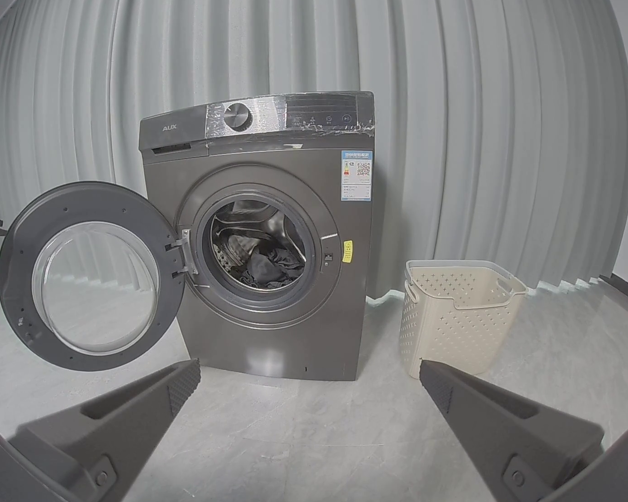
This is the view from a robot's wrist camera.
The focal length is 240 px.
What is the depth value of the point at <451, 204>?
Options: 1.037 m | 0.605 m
1.037 m
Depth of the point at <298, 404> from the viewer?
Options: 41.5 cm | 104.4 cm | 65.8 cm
65.8 cm
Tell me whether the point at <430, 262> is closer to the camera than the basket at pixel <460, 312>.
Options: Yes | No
No
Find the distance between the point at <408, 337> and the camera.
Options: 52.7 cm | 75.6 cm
75.6 cm
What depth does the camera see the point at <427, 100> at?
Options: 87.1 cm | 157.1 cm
87.1 cm
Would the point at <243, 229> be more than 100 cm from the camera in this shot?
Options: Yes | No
No
